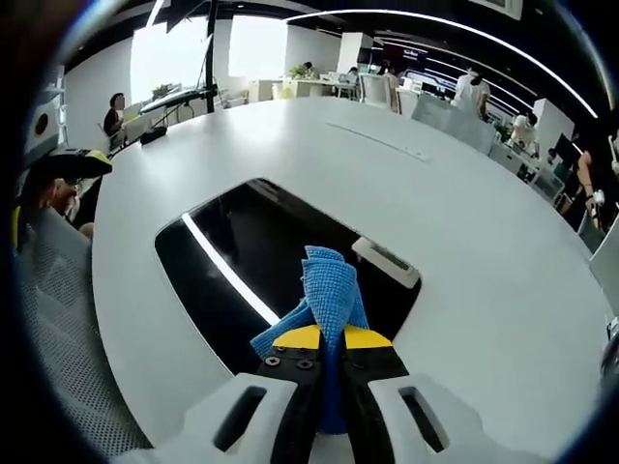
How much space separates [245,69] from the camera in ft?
11.15

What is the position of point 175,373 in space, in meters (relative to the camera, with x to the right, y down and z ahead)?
(-0.101, 0.095, 0.088)

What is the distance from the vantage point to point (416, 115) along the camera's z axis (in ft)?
2.79

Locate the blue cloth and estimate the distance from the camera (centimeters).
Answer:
[328,290], 10.8 centimeters

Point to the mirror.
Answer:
[242,232]

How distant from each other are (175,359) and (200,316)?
0.04 meters

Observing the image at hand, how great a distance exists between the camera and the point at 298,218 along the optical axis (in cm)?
20.2

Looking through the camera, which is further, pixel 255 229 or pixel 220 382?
pixel 255 229

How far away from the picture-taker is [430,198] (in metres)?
0.27

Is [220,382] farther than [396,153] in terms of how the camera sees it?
No

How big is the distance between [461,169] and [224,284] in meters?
0.56

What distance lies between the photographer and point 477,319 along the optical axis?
13.7 cm

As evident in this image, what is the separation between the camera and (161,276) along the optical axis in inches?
5.49

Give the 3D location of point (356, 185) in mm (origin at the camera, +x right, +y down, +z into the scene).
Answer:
(47, -68, 270)

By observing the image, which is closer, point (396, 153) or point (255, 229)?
point (255, 229)

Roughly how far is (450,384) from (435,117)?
110.6cm

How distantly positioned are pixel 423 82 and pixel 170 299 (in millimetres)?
6691

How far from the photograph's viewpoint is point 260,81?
3.50m

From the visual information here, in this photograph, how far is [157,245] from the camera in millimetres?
157
